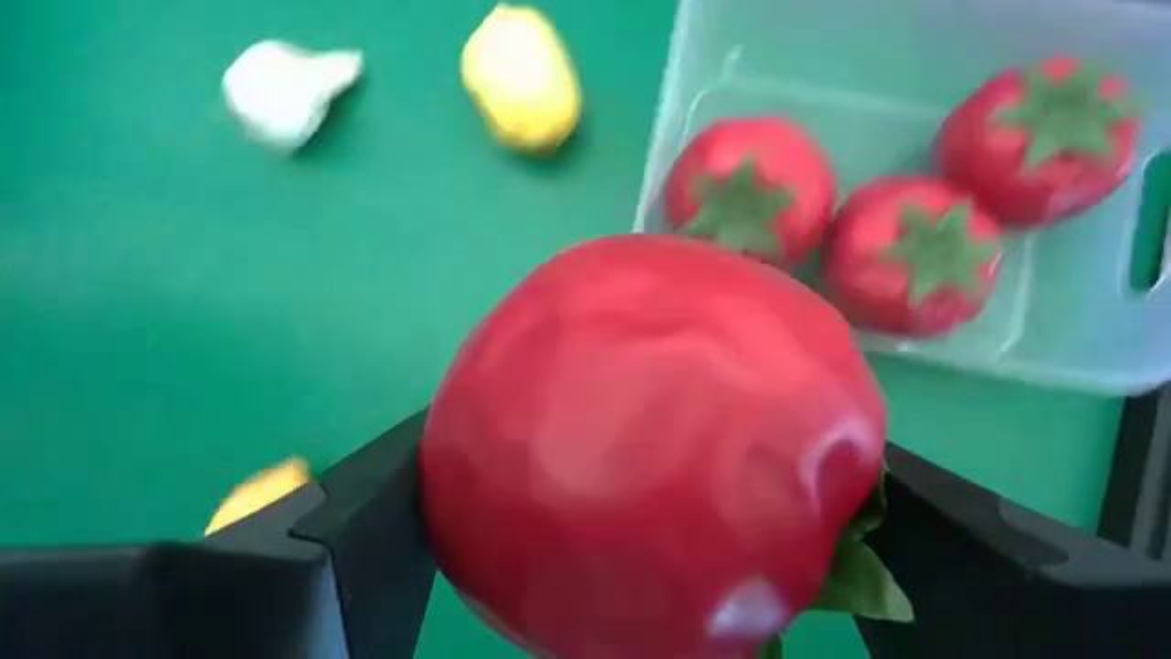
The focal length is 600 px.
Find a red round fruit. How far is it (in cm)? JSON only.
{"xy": [912, 262], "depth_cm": 22.6}
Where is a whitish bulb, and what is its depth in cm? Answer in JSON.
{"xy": [282, 79], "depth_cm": 28.9}
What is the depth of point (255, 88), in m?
0.290
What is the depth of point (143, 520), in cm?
31.6
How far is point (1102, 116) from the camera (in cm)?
22.3
